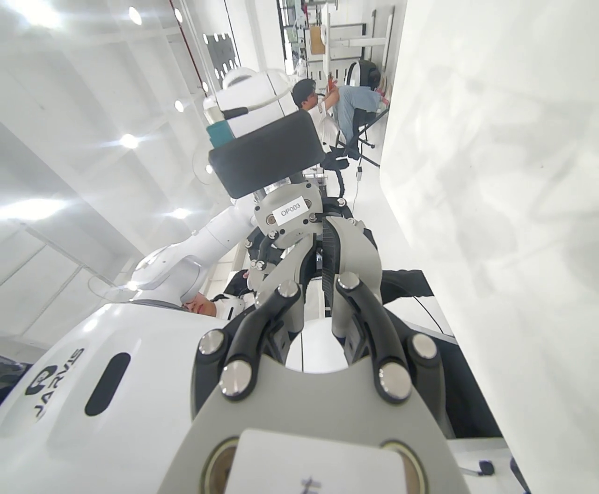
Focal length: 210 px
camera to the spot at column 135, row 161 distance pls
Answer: 423.1 cm.
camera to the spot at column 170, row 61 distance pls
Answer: 469.1 cm.
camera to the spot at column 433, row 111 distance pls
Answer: 29.7 cm.
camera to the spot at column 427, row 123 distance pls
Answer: 31.3 cm.
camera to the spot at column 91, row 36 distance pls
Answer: 333.0 cm.
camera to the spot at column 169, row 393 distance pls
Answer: 30.2 cm.
